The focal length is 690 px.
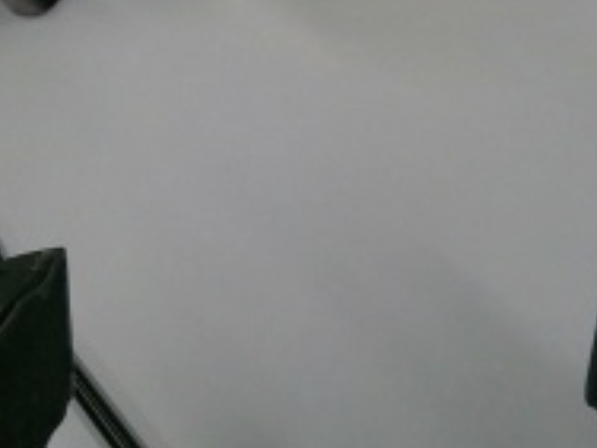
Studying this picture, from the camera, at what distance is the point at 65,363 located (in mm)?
89

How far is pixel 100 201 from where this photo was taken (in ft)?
0.733

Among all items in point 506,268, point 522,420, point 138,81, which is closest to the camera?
point 522,420

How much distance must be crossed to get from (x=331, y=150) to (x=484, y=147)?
50 mm

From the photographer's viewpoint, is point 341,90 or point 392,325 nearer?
point 392,325

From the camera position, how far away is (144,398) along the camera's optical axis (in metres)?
0.179

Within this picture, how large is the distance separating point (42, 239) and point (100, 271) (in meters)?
0.025

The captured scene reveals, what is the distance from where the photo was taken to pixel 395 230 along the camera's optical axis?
0.687ft

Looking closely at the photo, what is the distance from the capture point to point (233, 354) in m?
0.186

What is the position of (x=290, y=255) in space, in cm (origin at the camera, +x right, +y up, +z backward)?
(-0.3, -1.0, -20.6)

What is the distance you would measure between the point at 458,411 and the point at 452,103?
0.376 ft

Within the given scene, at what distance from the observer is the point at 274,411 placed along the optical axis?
17.5 centimetres

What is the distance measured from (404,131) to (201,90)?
77 millimetres

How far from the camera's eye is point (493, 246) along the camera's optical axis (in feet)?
0.669

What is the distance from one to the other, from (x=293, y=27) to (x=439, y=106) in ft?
0.235

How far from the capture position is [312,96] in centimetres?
25.0

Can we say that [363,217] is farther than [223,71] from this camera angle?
No

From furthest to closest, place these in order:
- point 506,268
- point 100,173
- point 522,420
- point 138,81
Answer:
1. point 138,81
2. point 100,173
3. point 506,268
4. point 522,420

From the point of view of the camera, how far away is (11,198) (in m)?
0.226

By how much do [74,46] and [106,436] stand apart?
17.1 cm

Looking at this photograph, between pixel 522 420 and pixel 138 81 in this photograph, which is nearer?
pixel 522 420

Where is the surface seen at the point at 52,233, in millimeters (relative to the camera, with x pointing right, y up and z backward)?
(-79, -3, -216)

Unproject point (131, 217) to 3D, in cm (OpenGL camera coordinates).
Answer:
(-5.4, 0.2, -21.9)
